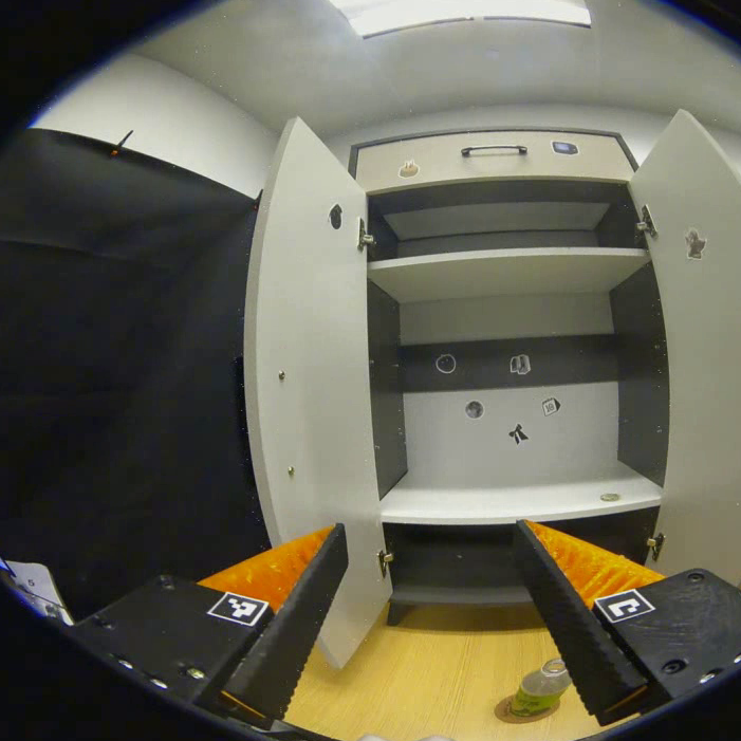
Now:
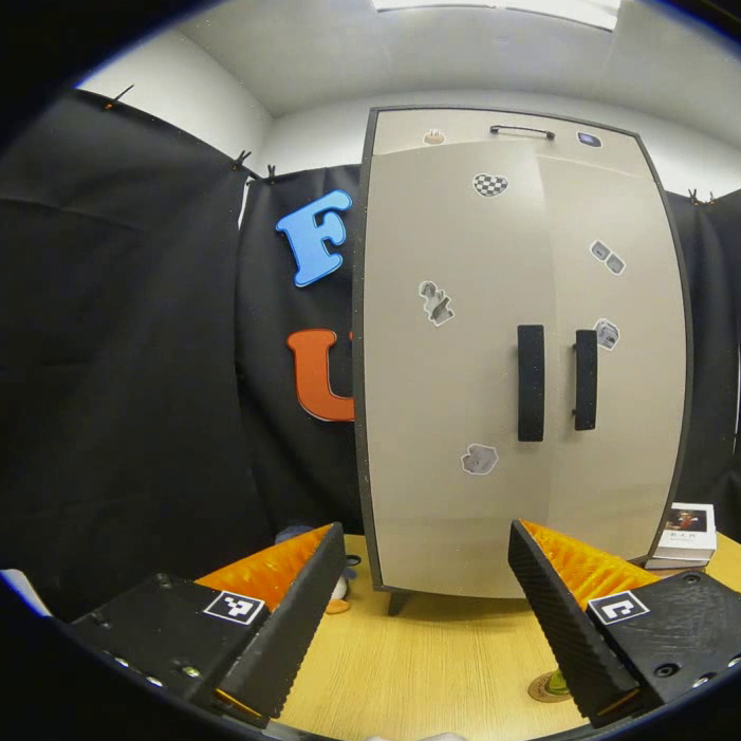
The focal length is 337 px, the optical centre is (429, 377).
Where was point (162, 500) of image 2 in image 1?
[196, 509]
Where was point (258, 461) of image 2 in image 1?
hidden
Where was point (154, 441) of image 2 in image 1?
[191, 456]
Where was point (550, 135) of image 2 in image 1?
[522, 150]
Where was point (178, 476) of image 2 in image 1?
[212, 488]
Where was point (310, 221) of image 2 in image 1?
hidden
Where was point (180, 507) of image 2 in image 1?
[213, 517]
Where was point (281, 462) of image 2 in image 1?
hidden
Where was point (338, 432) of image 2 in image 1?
hidden
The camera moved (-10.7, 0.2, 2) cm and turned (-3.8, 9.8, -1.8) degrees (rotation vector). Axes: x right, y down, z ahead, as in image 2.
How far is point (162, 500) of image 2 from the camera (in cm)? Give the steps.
In image 1: (196, 509)
Lens distortion: too large to triangulate
Depth ≈ 58.5 cm
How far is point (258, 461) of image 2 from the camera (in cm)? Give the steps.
In image 1: hidden, so can't triangulate
Depth ≈ 97.8 cm
